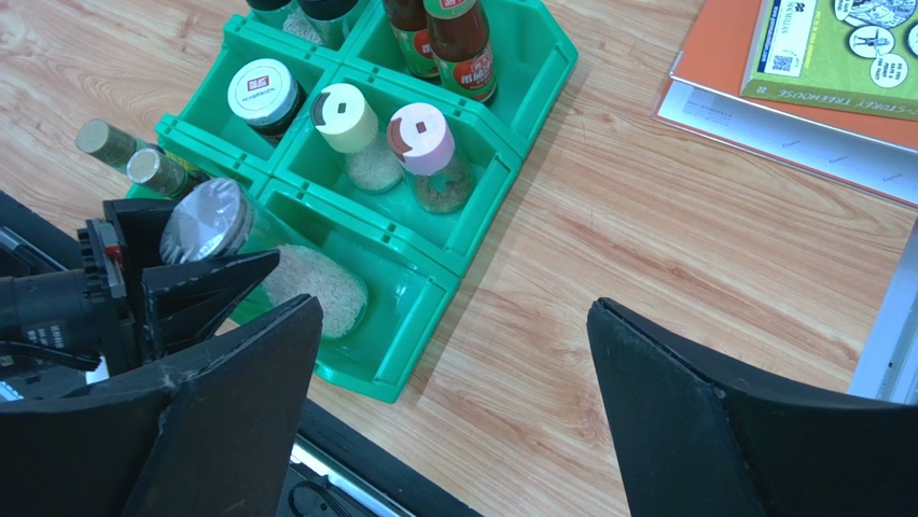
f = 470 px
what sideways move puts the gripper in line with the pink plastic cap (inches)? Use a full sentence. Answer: The TCP must translate sideways to align with the pink plastic cap, by 0.9 in left.
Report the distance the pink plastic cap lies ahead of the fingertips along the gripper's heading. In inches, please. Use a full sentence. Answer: Looking down the gripper's axis, the fingertips are behind the pink plastic cap by 8.2 in.
